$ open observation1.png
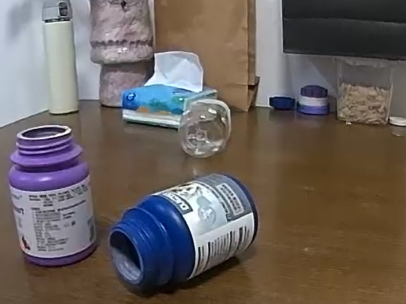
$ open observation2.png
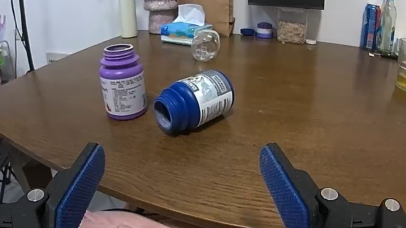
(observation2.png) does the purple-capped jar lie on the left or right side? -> Left.
